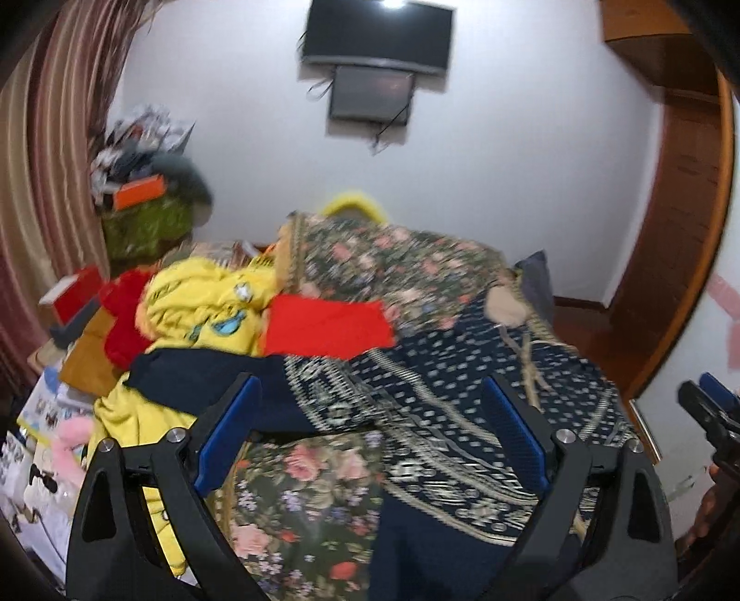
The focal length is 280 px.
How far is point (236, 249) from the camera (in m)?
0.950
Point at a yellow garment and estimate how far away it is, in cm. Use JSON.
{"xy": [196, 303], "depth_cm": 45.3}
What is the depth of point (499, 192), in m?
1.427
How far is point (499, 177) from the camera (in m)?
1.381
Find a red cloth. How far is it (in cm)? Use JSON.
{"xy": [304, 326], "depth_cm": 50.7}
